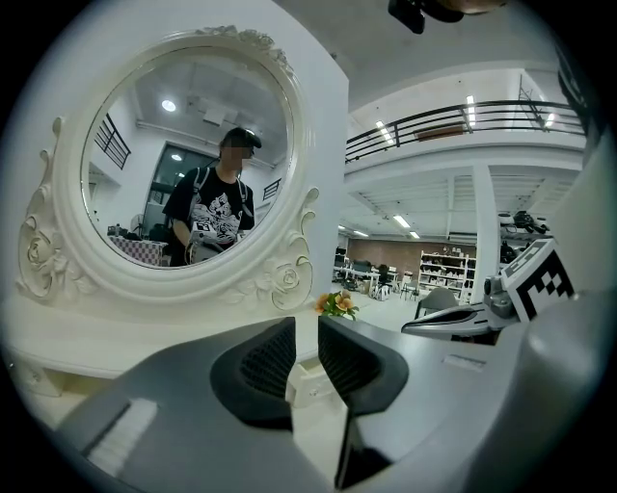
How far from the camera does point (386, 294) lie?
4451 millimetres

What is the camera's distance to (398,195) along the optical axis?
119.96 inches

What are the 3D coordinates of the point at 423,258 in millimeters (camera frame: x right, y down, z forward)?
(4553, 504, 4895)

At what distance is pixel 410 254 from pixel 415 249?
0.273 m

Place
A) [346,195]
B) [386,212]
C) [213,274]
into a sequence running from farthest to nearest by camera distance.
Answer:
[386,212] > [346,195] > [213,274]

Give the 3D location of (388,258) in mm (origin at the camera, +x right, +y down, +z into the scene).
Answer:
(3177, 504, 5342)

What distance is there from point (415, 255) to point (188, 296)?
6387mm

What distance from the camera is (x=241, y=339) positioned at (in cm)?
6.9

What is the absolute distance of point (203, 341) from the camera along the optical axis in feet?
0.196

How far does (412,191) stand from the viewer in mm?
2688

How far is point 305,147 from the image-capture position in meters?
0.329

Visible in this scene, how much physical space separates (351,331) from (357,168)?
2.957m

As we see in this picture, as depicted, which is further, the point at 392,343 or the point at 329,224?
the point at 329,224

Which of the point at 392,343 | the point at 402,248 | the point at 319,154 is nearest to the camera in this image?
the point at 392,343

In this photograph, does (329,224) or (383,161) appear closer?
(329,224)

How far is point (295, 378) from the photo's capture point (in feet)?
0.690

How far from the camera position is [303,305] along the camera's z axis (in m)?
0.358

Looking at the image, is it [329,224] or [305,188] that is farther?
[329,224]

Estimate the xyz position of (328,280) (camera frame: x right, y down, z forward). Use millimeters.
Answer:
(65, 117, 477)

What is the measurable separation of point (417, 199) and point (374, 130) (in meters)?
1.926

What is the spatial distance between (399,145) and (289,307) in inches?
124.46

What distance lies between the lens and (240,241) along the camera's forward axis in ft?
0.829

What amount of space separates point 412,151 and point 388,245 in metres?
4.272
